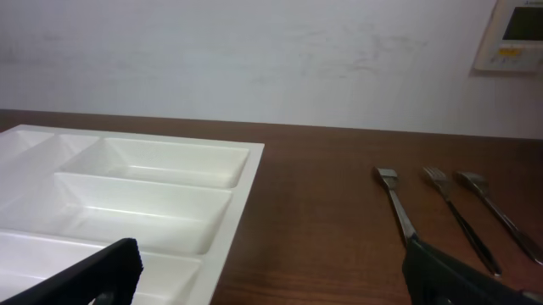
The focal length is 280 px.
1. In 3D, how far are the fingertips from the metal handle at x=485, y=255? In cm, please. Tell me briefly.
33cm from the fingertips.
2. In 3D, how far are the fingertips from the fork at x=439, y=180? In cm, please. Tell me briefly.
42cm from the fingertips.
